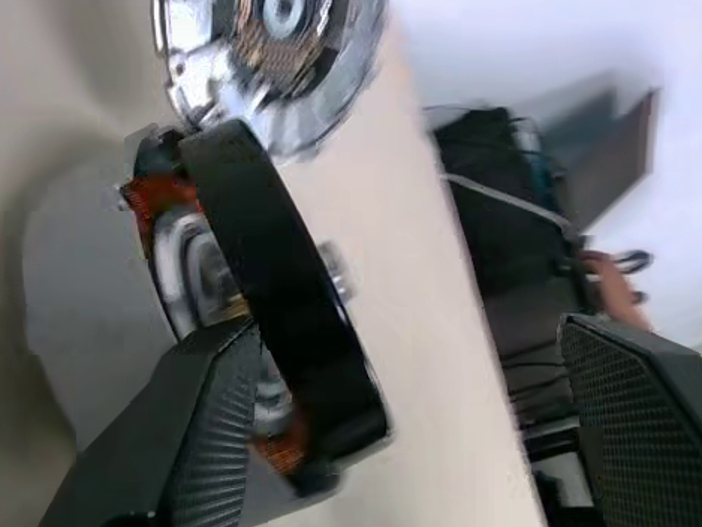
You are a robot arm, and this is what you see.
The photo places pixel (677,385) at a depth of 7 centimetres.
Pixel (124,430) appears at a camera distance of 7 centimetres.
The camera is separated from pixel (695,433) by 6 centimetres.
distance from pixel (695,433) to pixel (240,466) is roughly 6 centimetres
